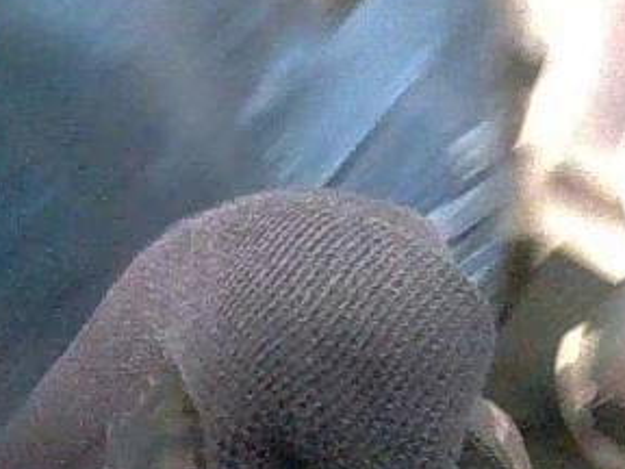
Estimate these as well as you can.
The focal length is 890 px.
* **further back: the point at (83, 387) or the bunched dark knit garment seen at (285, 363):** the point at (83, 387)
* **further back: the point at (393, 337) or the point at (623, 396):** the point at (623, 396)
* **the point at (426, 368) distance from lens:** 7.0 cm
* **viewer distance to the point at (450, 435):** 7.0 cm
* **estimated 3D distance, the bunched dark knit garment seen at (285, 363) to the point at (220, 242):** 1.5 cm
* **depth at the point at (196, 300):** 7.8 cm
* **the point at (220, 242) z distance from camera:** 7.9 cm
